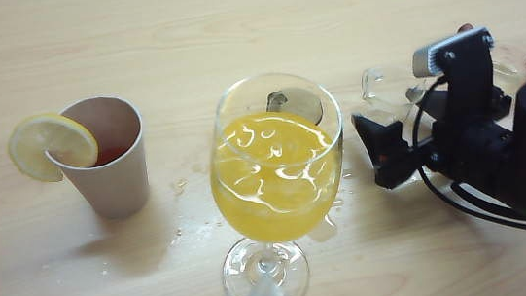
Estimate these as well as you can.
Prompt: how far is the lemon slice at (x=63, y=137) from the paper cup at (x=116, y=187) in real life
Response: 5.5 centimetres

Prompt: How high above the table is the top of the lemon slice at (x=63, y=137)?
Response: 11.2 centimetres

